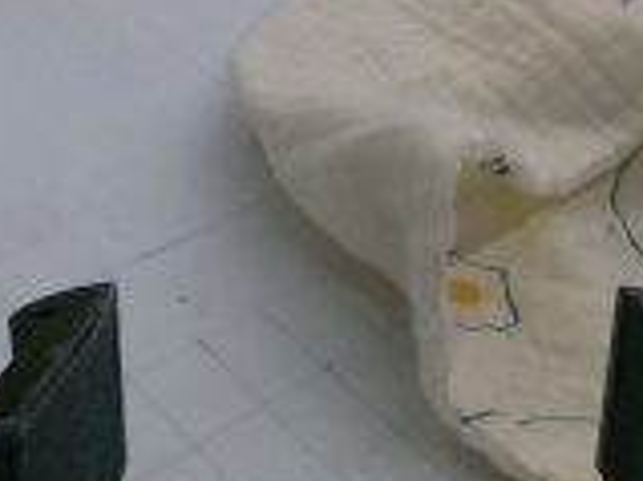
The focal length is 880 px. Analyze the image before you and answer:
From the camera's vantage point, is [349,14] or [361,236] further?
[349,14]

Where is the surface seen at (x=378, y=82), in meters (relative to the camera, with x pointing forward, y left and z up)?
(0.247, -0.015, 0.043)

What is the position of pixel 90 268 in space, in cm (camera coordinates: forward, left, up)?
(22.0, 5.8, -0.7)

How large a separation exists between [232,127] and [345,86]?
0.178 ft

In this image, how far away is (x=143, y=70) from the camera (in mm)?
302

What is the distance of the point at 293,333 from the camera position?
0.701ft

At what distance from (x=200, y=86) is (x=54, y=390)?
0.766 ft

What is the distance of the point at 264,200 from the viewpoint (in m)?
0.255

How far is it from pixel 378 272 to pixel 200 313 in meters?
0.051

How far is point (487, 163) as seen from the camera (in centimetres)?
23.3

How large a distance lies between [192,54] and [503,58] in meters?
0.116

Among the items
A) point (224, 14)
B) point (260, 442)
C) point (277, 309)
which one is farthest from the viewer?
point (224, 14)

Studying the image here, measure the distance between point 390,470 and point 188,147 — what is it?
127mm

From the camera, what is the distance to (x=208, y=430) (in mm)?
186

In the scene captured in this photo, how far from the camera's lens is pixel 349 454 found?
18.7 centimetres

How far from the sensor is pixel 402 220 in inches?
8.20

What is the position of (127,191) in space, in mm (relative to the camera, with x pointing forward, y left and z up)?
(247, 55, 13)

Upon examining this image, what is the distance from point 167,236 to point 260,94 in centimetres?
4.6

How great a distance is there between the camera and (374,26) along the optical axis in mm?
268

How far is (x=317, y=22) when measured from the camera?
27.0cm

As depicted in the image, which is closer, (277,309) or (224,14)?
(277,309)

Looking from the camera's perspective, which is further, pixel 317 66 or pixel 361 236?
pixel 317 66

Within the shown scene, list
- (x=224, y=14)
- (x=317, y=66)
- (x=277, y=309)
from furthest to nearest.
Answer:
(x=224, y=14), (x=317, y=66), (x=277, y=309)
